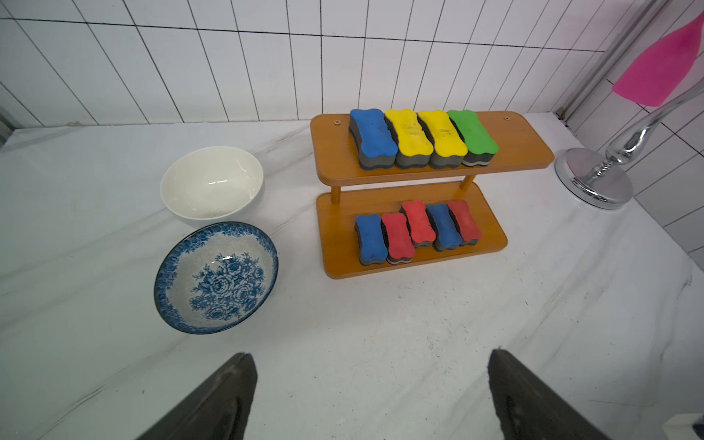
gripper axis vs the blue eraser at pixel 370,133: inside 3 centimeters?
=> No.
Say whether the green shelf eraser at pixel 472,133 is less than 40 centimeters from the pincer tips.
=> Yes.
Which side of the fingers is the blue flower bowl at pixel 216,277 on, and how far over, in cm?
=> Just about 18.1 centimeters to the left.
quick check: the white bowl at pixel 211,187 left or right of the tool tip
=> My answer: left.
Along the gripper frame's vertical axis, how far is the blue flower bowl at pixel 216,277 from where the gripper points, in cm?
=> It's 10.6 centimeters down.
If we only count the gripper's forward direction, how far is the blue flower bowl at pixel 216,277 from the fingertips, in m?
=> 0.178 meters.
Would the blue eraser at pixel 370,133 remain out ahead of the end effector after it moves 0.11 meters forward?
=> Yes.
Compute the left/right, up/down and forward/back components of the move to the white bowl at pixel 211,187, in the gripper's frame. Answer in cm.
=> It's 22.1 centimeters to the left, 3.3 centimeters down and 27.8 centimeters forward.
